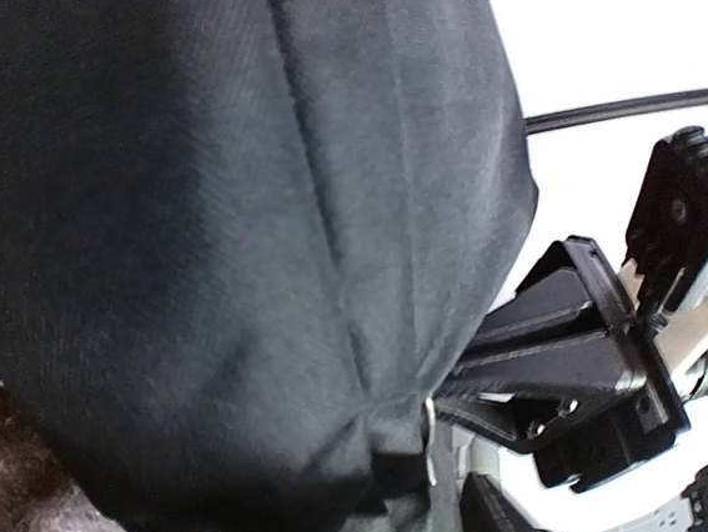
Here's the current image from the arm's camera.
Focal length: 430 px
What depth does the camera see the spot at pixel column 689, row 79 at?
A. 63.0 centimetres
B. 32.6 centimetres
A. 63.0 centimetres

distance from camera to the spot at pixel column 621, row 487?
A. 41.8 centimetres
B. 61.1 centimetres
B. 61.1 centimetres

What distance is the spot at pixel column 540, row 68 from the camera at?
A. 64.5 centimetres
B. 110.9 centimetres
A. 64.5 centimetres

